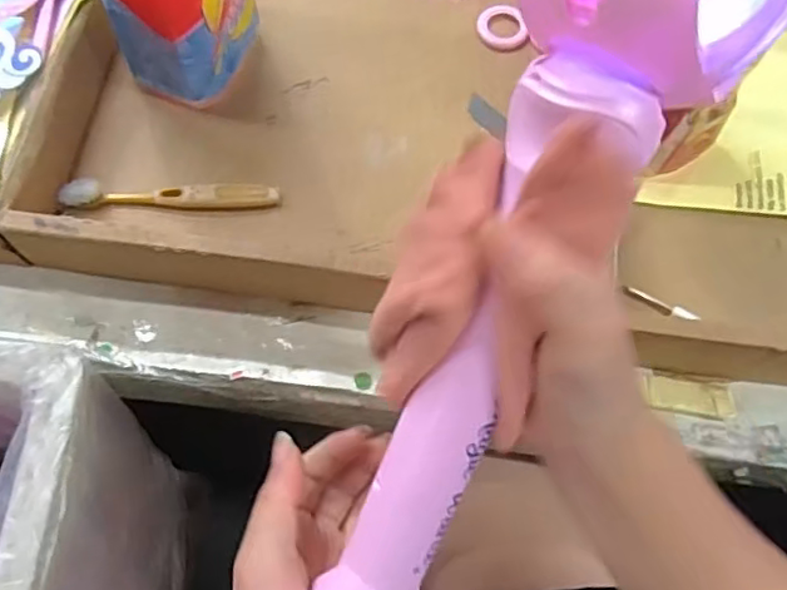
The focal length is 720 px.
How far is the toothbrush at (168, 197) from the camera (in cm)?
47.3
